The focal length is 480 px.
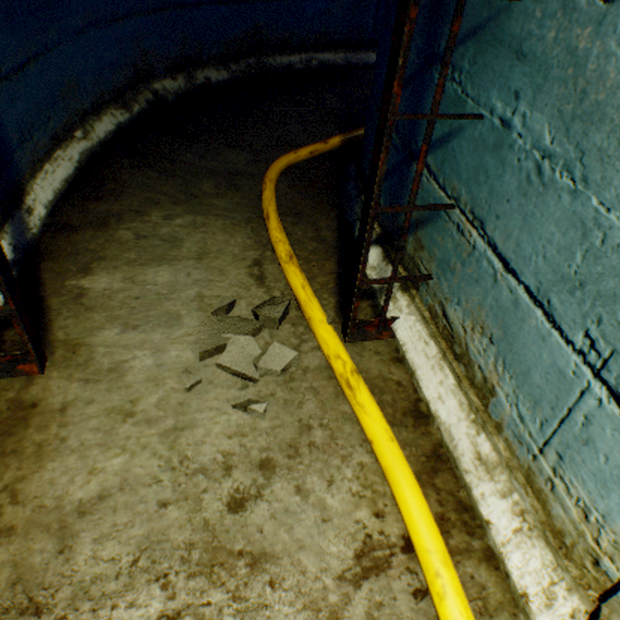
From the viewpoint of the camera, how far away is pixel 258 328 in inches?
74.2

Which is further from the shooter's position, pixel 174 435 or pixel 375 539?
pixel 174 435

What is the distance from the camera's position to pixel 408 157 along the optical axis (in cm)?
189

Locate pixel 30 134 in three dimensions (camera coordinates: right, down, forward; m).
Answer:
(-1.42, -0.90, 2.39)

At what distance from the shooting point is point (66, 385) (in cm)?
167

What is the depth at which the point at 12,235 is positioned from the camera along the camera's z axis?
6.91 feet

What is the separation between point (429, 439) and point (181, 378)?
0.89 m

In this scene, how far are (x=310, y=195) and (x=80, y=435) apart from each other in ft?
5.91

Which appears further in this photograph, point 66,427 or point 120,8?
point 120,8

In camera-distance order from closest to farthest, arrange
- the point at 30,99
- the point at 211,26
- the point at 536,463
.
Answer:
the point at 536,463
the point at 30,99
the point at 211,26

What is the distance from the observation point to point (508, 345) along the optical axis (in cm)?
137

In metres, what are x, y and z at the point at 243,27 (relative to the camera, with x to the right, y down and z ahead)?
(-0.58, -2.46, 4.06)

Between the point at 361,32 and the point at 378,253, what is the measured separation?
3508mm

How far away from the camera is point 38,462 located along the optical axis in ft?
4.80

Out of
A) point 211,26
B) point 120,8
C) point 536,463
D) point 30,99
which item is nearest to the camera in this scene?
point 536,463

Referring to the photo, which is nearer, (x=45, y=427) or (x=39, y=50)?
(x=45, y=427)

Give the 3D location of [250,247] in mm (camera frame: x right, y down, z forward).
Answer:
(-293, -312, 2356)

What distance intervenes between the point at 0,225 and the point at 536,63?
2.11 meters

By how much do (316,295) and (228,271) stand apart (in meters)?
0.43

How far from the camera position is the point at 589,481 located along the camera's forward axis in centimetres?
113

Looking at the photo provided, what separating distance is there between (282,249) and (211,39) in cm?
267

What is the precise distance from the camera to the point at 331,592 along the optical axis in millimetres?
1274

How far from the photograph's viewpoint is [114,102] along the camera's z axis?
127 inches
